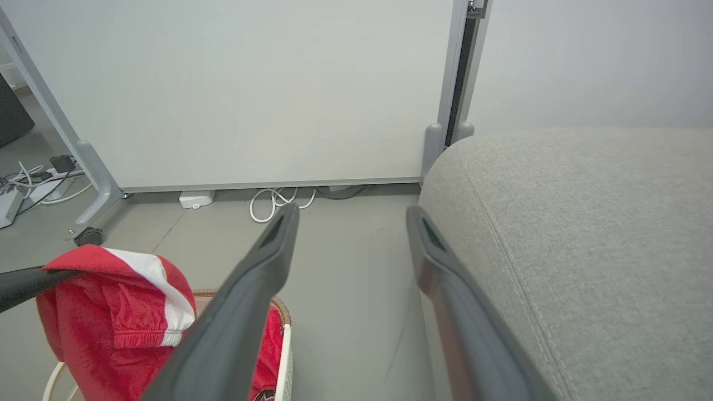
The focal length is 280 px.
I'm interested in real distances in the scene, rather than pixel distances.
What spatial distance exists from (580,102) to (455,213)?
0.58 m

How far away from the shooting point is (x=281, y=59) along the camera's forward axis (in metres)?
0.59

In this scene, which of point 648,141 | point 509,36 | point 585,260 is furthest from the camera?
point 509,36

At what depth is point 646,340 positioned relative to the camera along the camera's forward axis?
0.15 metres

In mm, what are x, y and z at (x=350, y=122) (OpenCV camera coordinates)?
(-10, -189, 675)

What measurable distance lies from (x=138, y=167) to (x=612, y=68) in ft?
4.02

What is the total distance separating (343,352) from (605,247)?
17.01 inches

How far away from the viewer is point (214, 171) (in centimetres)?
76.5

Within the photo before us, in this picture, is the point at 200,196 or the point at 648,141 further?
the point at 200,196

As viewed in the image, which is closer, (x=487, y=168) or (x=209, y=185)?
(x=487, y=168)

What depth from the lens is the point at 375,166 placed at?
0.75 meters

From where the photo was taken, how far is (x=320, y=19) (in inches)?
21.28

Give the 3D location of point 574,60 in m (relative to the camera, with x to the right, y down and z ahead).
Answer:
(0.482, -0.302, 0.571)

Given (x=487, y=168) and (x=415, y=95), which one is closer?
(x=487, y=168)

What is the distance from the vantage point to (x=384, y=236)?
2.318 ft

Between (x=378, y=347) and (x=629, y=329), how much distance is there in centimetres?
40.6

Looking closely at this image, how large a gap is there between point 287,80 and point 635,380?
67.6 centimetres

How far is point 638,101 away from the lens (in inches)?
24.36

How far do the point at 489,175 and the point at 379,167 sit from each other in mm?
455

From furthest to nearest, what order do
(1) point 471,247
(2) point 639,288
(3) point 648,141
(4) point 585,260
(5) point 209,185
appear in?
1. (5) point 209,185
2. (3) point 648,141
3. (1) point 471,247
4. (4) point 585,260
5. (2) point 639,288

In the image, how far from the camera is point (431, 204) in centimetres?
39.0

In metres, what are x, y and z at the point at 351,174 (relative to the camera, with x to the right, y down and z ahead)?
(-0.010, -0.067, 0.771)

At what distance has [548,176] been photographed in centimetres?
28.3
